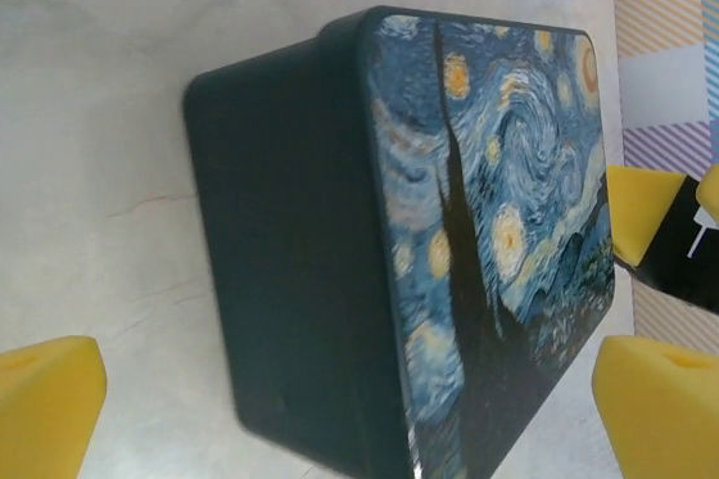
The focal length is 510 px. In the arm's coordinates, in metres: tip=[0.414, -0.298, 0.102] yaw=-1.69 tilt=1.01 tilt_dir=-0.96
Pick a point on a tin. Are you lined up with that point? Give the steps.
Tin: pixel (326, 248)
Where the gripper would land if lowered straight down: (135, 322)
Offset right in the image ≈ 0.016 m
Offset up in the image ≈ 0.021 m
Image right, in the arm's axes = (cos(yaw), sin(yaw)) = (cos(-1.69), sin(-1.69)) = (-0.119, -0.993)
Image up, in the arm's axes = (-sin(yaw), cos(yaw)) = (0.993, -0.119)
Move = offset right · image right + offset up · image up = 0.016 · (-0.119, -0.993) + 0.021 · (0.993, -0.119) = (0.019, -0.018) m
Goal = tip + move = (0.414, -0.298) + (0.019, -0.018) = (0.433, -0.316) m
Length of the move = √(0.019² + (-0.018)²) = 0.026 m
Lined up (within 0.02 m)? 0.026 ≥ 0.02, so no
